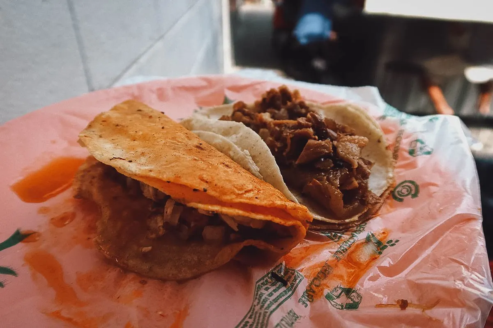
I need the length of the taco filling at x=194, y=217.
A. 2.4 centimeters
B. 4.8 centimeters
C. 18.4 centimeters
D. 9.4 centimeters
D
Could you estimate how far the taco filling at x=194, y=217 is from the camera?
A. 23.0 centimeters
B. 46.9 centimeters
A
Q: distance between the chopped meat at x=312, y=151 and the taco filling at x=194, y=217?
A. 44.5 centimeters
B. 14.2 centimeters
C. 25.1 centimeters
D. 8.0 centimeters
D
In this picture, how far from the camera is the chopped meat at x=312, y=151?
A. 50.6 centimeters
B. 26.5 centimeters
C. 13.9 centimeters
D. 7.3 centimeters
B
